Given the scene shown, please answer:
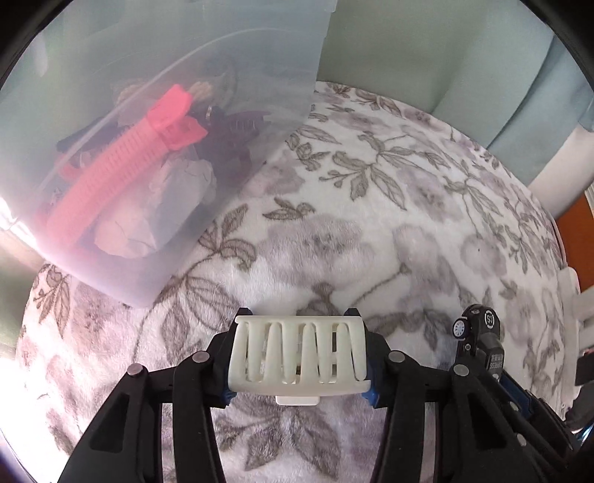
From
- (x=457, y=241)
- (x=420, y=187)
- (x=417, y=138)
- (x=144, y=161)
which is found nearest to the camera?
(x=144, y=161)

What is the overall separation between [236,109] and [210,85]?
3.4 centimetres

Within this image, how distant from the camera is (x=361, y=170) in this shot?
18.9 cm

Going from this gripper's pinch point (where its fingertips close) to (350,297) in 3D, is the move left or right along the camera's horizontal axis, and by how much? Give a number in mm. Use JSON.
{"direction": "right", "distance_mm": 33}

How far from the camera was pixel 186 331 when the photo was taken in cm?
11.6

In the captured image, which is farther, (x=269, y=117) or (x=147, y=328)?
(x=269, y=117)

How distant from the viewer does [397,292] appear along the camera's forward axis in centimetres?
13.6

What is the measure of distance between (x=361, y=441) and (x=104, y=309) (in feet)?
0.599

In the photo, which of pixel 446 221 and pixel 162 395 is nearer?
pixel 162 395

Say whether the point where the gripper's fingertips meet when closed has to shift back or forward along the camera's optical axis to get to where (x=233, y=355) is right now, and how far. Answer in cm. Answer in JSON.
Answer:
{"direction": "back", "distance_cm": 5.4}

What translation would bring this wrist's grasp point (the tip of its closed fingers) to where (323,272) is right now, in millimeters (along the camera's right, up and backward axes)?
(17, 25, -9)

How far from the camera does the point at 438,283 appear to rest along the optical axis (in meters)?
0.140

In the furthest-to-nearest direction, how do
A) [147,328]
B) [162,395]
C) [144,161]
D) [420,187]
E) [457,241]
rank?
1. [420,187]
2. [457,241]
3. [147,328]
4. [144,161]
5. [162,395]

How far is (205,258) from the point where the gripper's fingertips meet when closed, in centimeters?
6.7

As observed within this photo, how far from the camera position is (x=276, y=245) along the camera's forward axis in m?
0.147

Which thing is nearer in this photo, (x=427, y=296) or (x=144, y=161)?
(x=144, y=161)

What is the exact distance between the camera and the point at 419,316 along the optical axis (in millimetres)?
128

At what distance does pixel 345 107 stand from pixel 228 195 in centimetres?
21.4

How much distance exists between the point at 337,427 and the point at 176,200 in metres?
0.153

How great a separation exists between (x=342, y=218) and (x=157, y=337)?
0.482 feet

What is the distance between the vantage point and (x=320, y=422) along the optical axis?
97 mm

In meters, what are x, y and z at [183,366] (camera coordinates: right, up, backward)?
(-0.042, -0.042, -0.072)

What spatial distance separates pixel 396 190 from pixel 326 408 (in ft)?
0.574

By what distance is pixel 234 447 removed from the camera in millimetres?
86

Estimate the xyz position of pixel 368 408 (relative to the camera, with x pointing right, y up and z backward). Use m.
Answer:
(0.040, -0.084, -0.101)

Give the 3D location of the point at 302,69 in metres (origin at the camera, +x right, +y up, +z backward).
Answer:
(0.006, 0.162, -0.150)

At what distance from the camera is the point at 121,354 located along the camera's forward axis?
0.103 meters
